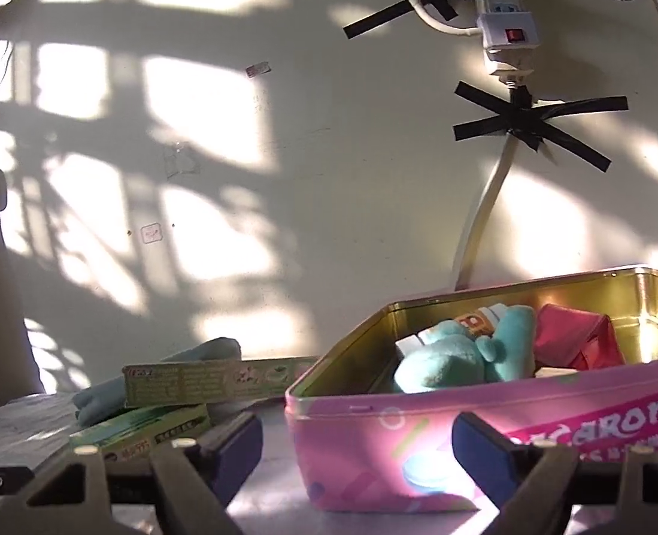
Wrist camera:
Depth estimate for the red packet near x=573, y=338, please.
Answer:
32.0 cm
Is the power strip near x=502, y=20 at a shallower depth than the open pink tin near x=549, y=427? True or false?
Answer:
False
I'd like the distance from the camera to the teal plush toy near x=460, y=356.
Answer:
28.5 cm
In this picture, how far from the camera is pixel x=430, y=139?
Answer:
50.5 cm
